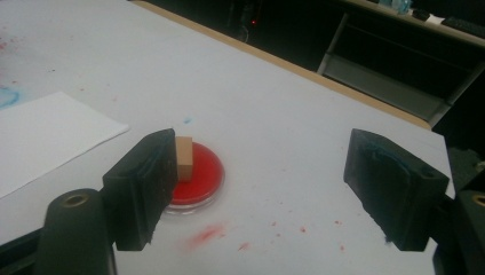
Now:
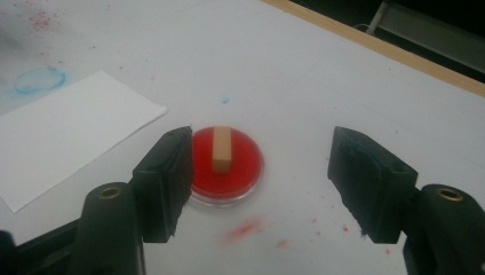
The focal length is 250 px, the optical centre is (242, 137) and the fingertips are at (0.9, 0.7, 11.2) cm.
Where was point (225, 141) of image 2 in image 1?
[189, 150]
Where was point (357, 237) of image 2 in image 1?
[315, 237]
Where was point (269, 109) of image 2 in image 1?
[229, 128]
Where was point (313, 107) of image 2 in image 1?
[268, 126]
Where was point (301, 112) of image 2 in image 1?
[257, 131]
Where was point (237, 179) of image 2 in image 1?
[199, 187]
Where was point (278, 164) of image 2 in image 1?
[238, 175]
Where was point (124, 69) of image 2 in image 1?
[84, 91]
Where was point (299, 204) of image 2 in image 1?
[259, 209]
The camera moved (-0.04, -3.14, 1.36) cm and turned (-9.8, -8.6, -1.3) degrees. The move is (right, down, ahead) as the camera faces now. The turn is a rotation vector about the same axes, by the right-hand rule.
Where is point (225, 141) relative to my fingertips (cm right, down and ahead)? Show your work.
Match in image 1: (189, 150)
Lens distortion: small
Without the rotation = (189, 150) rotated by (9.8, 8.6, 1.3) degrees = (227, 106)
Disparity in y = 106 - 141 = -35 px
Pixels from centre = 106 - 137 = -31 px
Depth = (focal length * move down - pixels from centre * move ahead) / disparity = (250 * (-3.14) - (-31) * 1.36) / (-35) = (-785 - (-42.16)) / (-35) = -742.84 / (-35) = 21.2 cm
Right of the camera = (x - centre x) * depth / focal length = (225 - 242) * 21.2 / 250 = -1.4 cm
Down from the camera = (y - centre y) * depth / focal length = (141 - 137) * 21.2 / 250 = 0.3 cm
Offset = (right, down, depth) - fingertips = (-1.4, 0.3, 21.2) - (0.9, 0.7, 11.2) = (-2.3, -0.4, 10.0) cm
Is that point where the fingertips would close? no
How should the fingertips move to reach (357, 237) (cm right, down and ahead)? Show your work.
Match in image 1: (315, 237)
Lens distortion: small
Without the rotation = (315, 237) rotated by (9.8, 8.6, 1.3) degrees = (351, 196)
Disparity in y = 196 - 237 = -41 px
Pixels from centre = 196 - 137 = 59 px
Depth = (focal length * move down - pixels from centre * move ahead) / disparity = (250 * (-3.14) - 59 * 1.36) / (-41) = (-785 - 80.24) / (-41) = -865.24 / (-41) = 21.1 cm
Right of the camera ~ 9.8 cm
Down from the camera ~ 8.6 cm
Offset = (right, down, depth) - fingertips = (9.8, 8.6, 21.1) - (0.9, 0.7, 11.2) = (8.9, 7.9, 9.9) cm
Is that point where the fingertips would close? no
